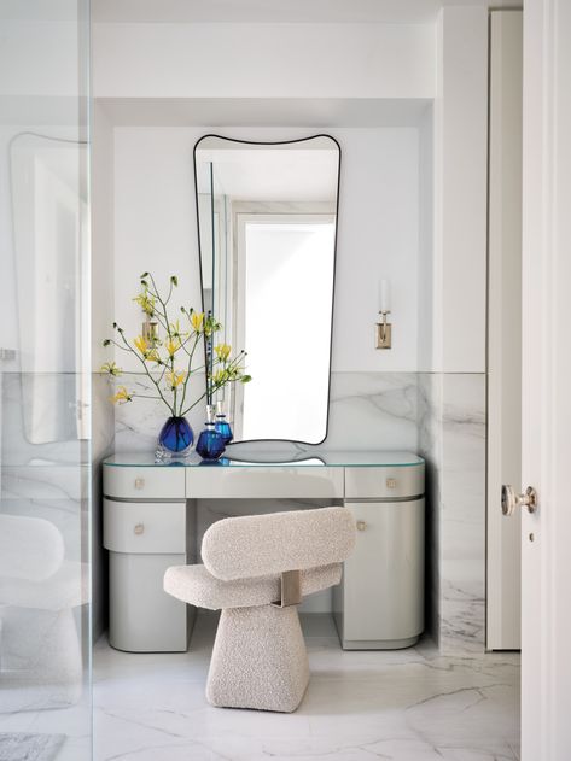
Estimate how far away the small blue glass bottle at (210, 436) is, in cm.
322.5
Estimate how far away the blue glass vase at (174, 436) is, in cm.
329.7
